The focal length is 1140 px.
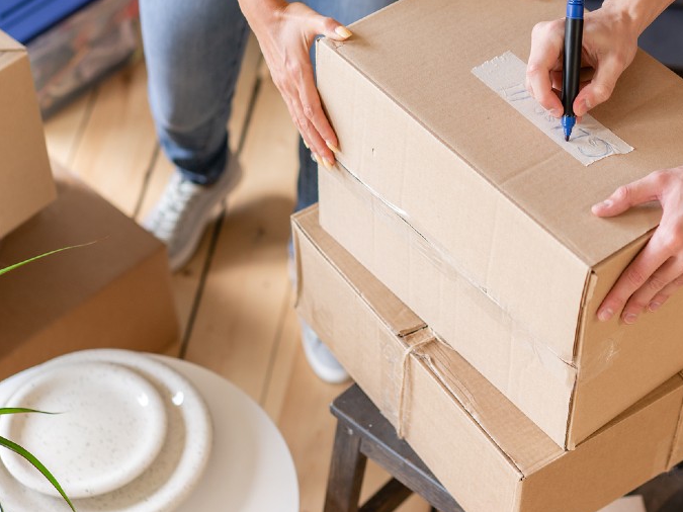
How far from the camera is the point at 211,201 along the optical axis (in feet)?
6.51

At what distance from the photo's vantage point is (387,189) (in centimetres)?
103

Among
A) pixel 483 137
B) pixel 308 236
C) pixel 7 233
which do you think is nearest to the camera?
pixel 483 137

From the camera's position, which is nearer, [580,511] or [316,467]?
[580,511]

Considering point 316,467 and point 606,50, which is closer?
point 606,50

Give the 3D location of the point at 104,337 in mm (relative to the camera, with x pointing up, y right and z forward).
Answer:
(-123, -354, 1738)

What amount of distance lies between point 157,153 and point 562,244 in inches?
56.7

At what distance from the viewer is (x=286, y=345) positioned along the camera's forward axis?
1883mm

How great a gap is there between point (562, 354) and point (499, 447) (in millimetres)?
138

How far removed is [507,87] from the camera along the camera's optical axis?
100cm

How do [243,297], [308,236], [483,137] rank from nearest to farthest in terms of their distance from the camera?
[483,137] → [308,236] → [243,297]

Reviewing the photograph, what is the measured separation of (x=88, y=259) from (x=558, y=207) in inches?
38.5

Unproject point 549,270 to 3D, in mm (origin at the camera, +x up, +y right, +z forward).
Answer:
(-11, 164, 885)

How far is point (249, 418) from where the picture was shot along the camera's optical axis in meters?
1.31

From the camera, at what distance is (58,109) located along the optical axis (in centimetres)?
228

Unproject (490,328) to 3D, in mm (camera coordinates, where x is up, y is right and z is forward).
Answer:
(-65, 133, 1011)

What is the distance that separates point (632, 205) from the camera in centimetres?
89

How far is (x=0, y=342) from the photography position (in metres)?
1.61

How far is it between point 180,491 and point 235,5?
0.71 meters

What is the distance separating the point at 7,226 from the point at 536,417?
2.59 ft

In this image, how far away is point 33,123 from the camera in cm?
143

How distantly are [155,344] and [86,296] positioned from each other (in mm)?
218

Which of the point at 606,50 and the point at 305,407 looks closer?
the point at 606,50
